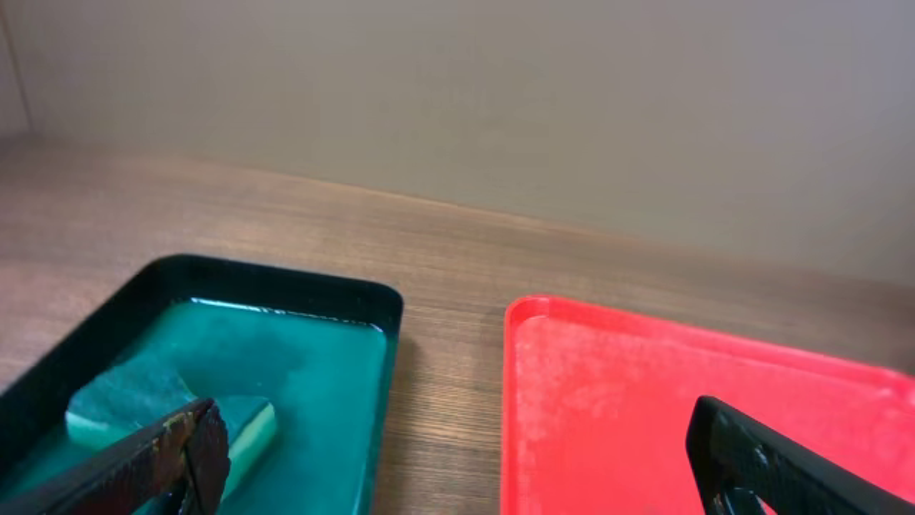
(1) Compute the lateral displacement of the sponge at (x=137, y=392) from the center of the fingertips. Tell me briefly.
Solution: Looks like 0.173m to the left.
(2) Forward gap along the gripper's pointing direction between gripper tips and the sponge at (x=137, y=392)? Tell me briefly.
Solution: 0.119m from the fingertips.
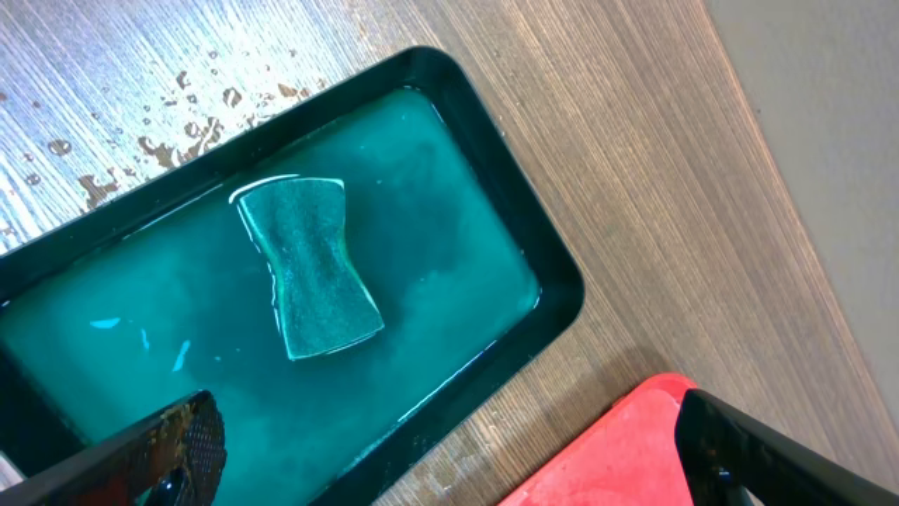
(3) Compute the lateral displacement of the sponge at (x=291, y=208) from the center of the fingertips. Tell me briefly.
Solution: Looks like 0.081m to the left.
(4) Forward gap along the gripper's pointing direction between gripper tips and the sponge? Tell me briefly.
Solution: 0.148m from the fingertips.
